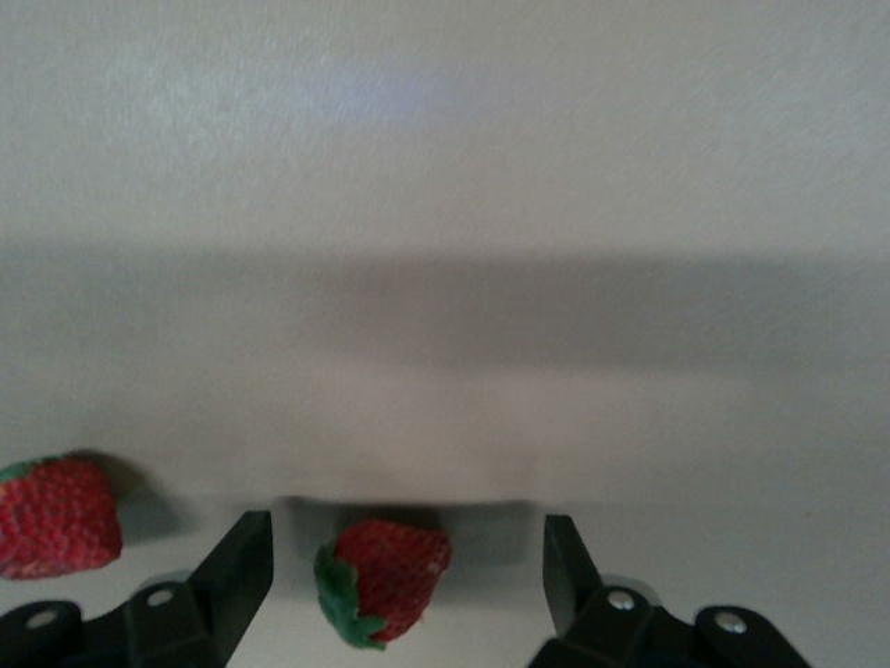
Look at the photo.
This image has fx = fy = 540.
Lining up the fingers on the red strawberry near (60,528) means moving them 9 centimeters left and 1 centimeter up.
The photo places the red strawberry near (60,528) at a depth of 14 centimeters.
